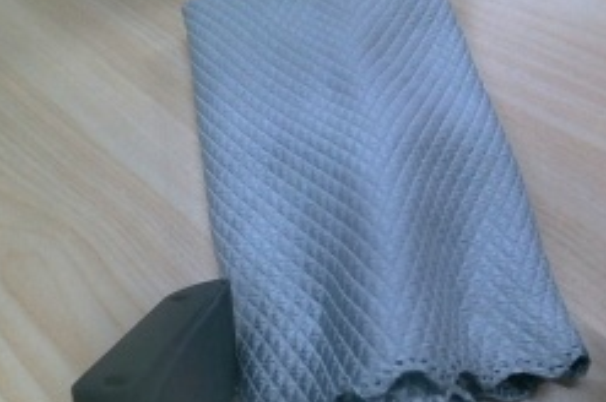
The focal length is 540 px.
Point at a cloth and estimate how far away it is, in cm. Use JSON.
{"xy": [376, 207], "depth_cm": 10.6}
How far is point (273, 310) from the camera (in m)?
0.10
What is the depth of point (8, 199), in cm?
13.3
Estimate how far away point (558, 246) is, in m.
0.12
